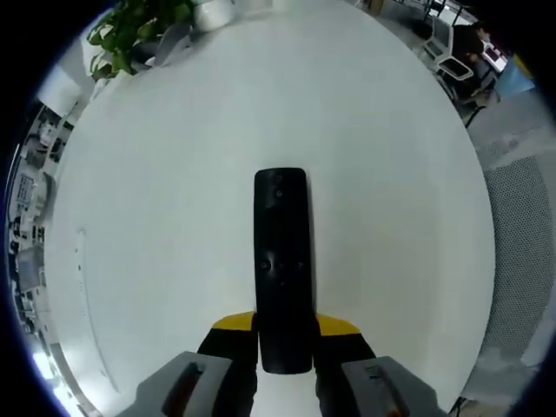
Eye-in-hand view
Quick sanity check: the white table at <174, 174> more than 33 centimetres out from the camera?
(a) Yes
(b) No
Answer:
(b)
What's the straight distance from the long black remote control at <281, 261> over to the spot at pixel <275, 199>?
(a) 5.5 centimetres
(b) 3.9 centimetres
Answer:
(b)
Tell me the distance between the white table at <174, 174> and the spot at pixel <178, 115>.
(a) 8.6 centimetres
(b) 13.6 centimetres
Answer:
(a)
I want to know how far the spot at pixel <143, 315> is from the camera.
(a) 12.8 centimetres
(b) 21.3 centimetres
Answer:
(a)
closer one? the spot at pixel <178, 115> / the long black remote control at <281, 261>
(a) the spot at pixel <178, 115>
(b) the long black remote control at <281, 261>
Answer:
(b)
Estimate the distance from the camera to the spot at pixel <434, 243>.
(a) 12.6 centimetres
(b) 23.3 centimetres
Answer:
(a)
